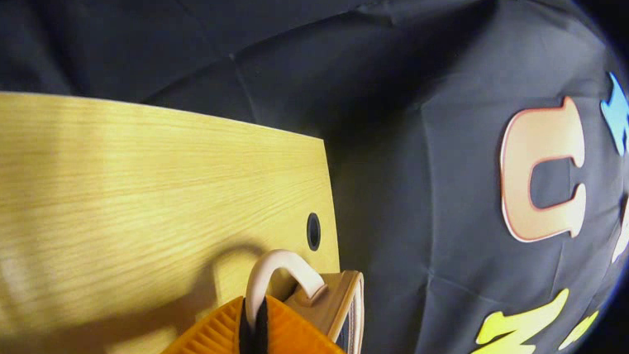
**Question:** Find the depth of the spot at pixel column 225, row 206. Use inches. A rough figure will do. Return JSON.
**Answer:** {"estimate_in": 6}

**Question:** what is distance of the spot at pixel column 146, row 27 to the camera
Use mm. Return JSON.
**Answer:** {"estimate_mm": 278}

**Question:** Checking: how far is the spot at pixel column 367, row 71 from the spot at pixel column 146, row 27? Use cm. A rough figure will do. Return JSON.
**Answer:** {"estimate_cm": 36}

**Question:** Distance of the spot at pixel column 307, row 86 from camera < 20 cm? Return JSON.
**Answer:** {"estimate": false}

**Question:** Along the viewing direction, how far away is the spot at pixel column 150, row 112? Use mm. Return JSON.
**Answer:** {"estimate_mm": 102}

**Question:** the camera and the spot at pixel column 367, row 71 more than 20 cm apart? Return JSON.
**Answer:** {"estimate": true}

